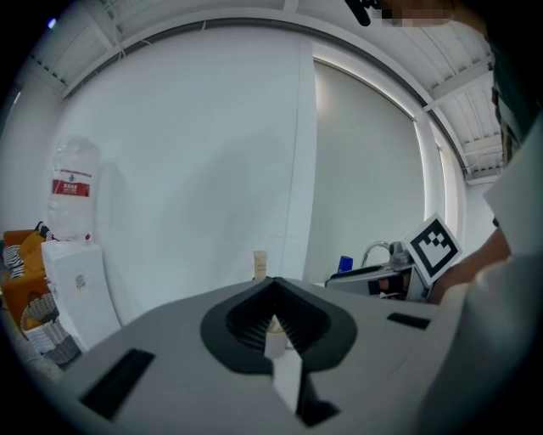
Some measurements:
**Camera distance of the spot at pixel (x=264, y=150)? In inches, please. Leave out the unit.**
17.9

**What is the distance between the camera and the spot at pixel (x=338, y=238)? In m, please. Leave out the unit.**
0.650

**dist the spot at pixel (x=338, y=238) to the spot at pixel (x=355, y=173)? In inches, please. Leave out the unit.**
15.8

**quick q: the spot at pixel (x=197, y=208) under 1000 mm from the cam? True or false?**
True.

